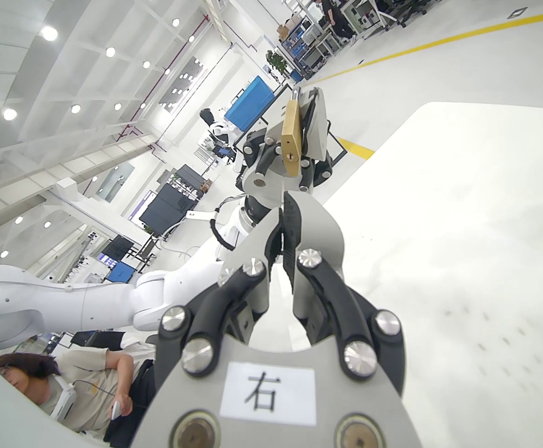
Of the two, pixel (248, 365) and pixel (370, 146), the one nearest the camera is pixel (248, 365).
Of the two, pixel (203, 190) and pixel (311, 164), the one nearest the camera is pixel (311, 164).
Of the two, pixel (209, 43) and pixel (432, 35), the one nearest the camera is pixel (432, 35).
